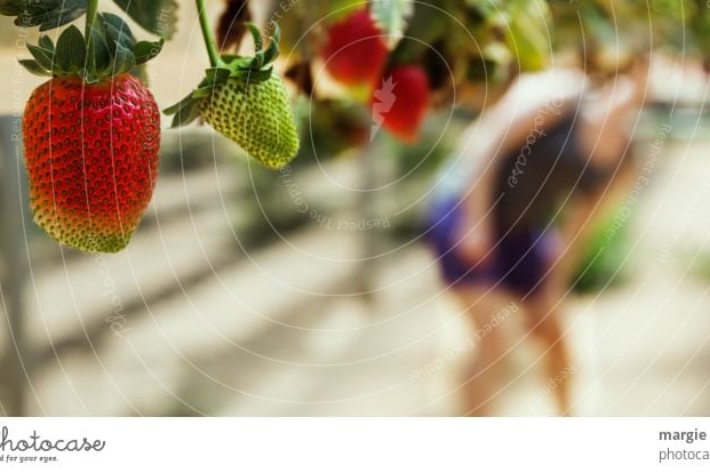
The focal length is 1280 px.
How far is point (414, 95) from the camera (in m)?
0.45
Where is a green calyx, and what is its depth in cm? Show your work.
Location: (92, 51)
Opposite edges: (20, 61), (162, 41)
Size in pixels = √((162 − 20)² + (61 − 41)²) = 143 px
Physical size ≈ 3.3 cm
Depth = focal length × physical size ÷ size in pixels = 1280 × 3.3 ÷ 143 = 29.5 cm
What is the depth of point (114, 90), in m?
0.30
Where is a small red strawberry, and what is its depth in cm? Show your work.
Location: (92, 141)
Opposite edges: (92, 250), (103, 15)
Size in pixels = √((103 − 92)² + (250 − 15)²) = 235 px
Physical size ≈ 5.6 cm
Depth = focal length × physical size ÷ size in pixels = 1280 × 5.6 ÷ 235 = 30.5 cm
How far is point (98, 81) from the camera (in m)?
0.30
